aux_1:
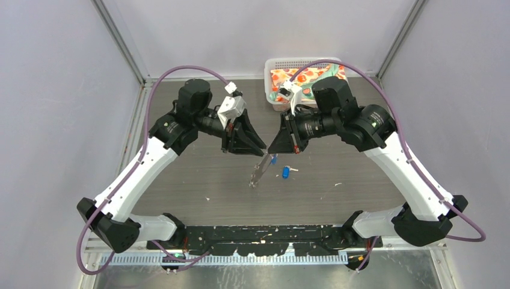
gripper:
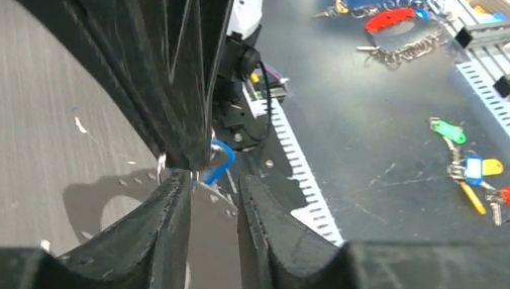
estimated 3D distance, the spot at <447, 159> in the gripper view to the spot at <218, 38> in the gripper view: 23 inches
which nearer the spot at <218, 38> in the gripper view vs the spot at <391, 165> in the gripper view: the spot at <218, 38> in the gripper view
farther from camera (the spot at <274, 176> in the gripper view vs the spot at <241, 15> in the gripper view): the spot at <274, 176> in the gripper view
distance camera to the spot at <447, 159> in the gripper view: 26 inches
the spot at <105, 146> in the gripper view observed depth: 22 inches
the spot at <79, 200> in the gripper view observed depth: 20 inches
